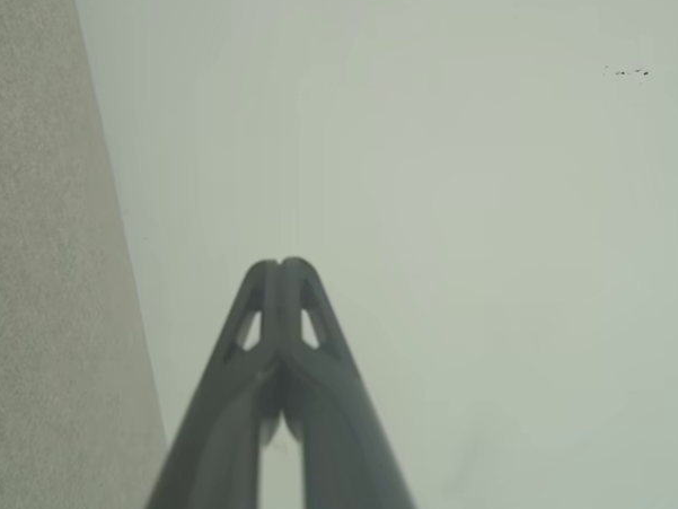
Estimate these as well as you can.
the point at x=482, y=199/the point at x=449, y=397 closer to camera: point at x=482, y=199
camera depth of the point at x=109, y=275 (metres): 0.390
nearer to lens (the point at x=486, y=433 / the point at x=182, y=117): point at x=182, y=117
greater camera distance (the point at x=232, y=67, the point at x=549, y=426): point at x=549, y=426
